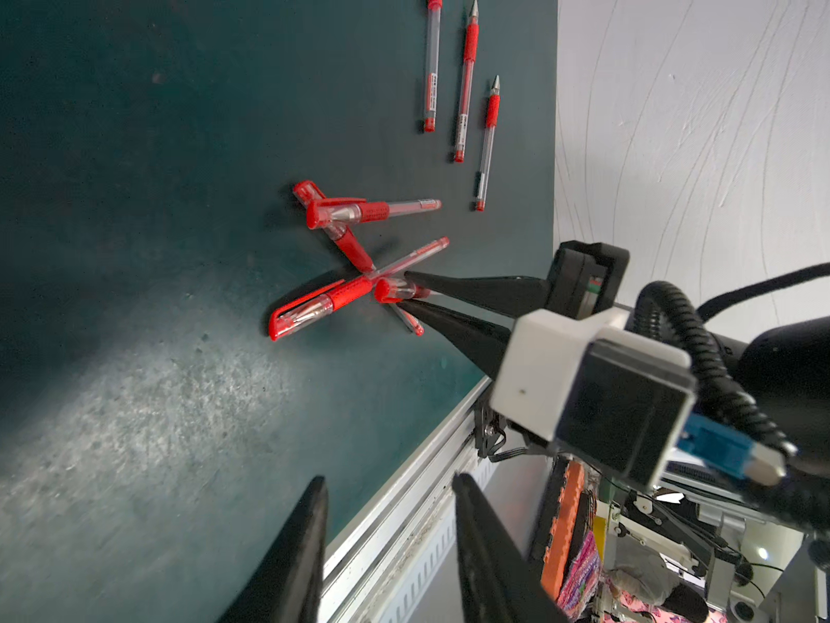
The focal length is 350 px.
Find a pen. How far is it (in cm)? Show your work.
Pixel: (494, 94)
Endpoints: (479, 210), (497, 75)
Size in the image = sqrt((497 - 479)^2 + (210 - 75)^2) = 136 px
Actual size ≈ 13.7 cm
Distance from the camera = focal length * actual size / size in the image = 350 * 13.7 / 136 = 35.3 cm
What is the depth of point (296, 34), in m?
0.174
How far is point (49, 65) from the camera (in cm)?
10.6
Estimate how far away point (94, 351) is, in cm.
12.0
